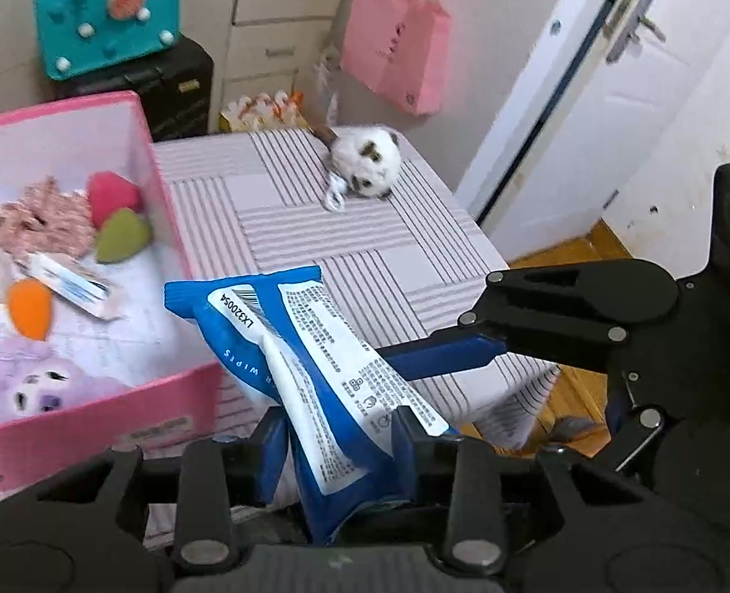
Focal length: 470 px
Input: What's the z-distance of the point at column 136, row 116 from the camera?
(A) 162 mm
(B) 37 mm
(C) 342 mm
(D) 77 mm
Output: C
Input: Estimate the distance that separates the point at column 136, row 116 and the point at column 719, row 404.
(A) 431 mm
(B) 938 mm
(C) 2043 mm
(D) 198 mm
Output: A
Input: depth of the point at column 137, row 75
(A) 756 mm
(B) 2949 mm
(C) 1493 mm
Output: A
Input: Could you work out the distance between the point at column 92, row 331 and the point at column 96, row 36?
(A) 335 mm
(B) 79 mm
(C) 163 mm
(D) 690 mm
Output: D
Input: Looking at this photo, what's the depth of the point at column 719, row 404?
(A) 181 mm
(B) 77 mm
(C) 118 mm
Output: C
Input: Please tell me the depth of the point at column 96, row 36 as seen from the camera.
(A) 353 mm
(B) 663 mm
Output: B
Input: What is the depth value of the point at column 681, row 41?
(A) 456 mm
(B) 902 mm
(C) 231 mm
Output: B
